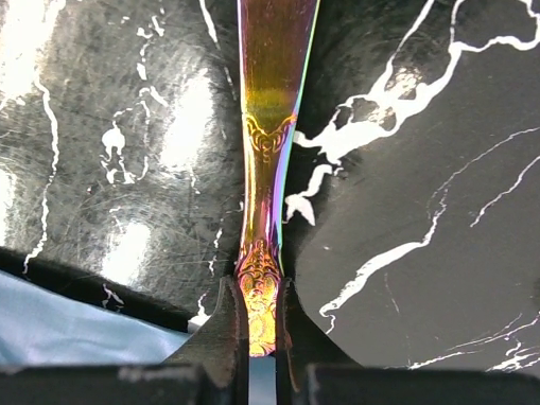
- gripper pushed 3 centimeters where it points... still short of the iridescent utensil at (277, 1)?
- Nope
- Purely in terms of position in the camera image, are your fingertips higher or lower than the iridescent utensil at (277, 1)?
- Lower
